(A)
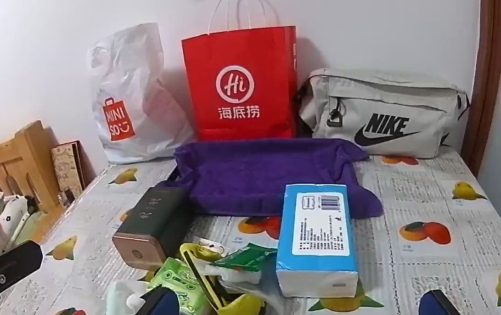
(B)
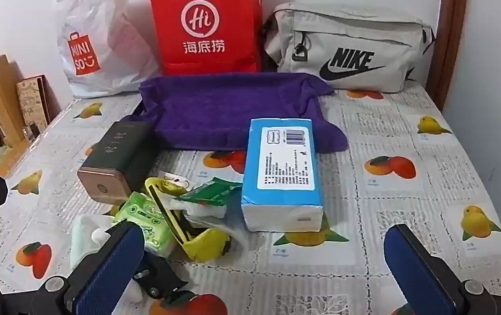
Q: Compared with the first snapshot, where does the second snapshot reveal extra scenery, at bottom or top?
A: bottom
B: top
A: A: bottom
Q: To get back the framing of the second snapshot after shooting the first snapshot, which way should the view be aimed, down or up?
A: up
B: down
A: B: down
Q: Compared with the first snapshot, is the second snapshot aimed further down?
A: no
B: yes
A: B: yes
